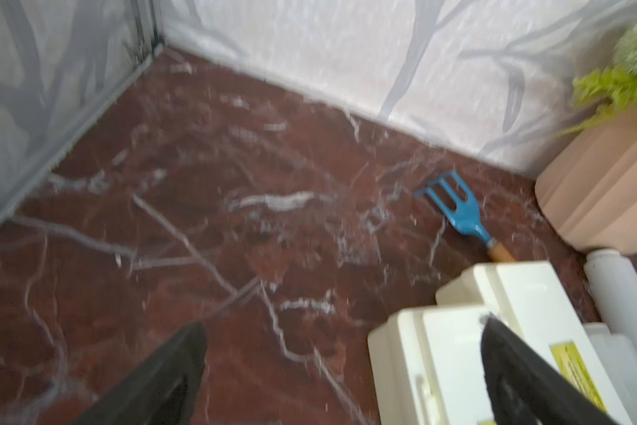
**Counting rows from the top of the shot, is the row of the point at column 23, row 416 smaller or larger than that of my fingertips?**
larger

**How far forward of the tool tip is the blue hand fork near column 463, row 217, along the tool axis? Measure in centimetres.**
~26.7 cm

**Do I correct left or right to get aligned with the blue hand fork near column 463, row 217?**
right

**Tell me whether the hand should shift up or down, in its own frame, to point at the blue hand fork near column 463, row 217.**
down

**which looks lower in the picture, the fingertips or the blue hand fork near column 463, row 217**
the fingertips

